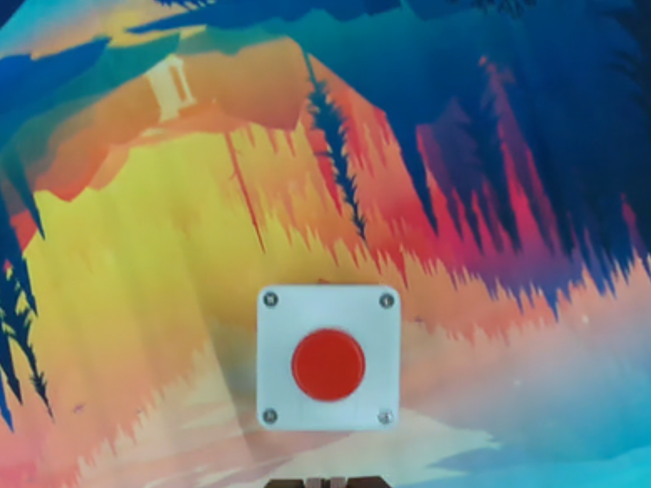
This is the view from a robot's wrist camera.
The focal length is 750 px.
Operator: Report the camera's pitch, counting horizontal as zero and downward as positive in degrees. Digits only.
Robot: 89
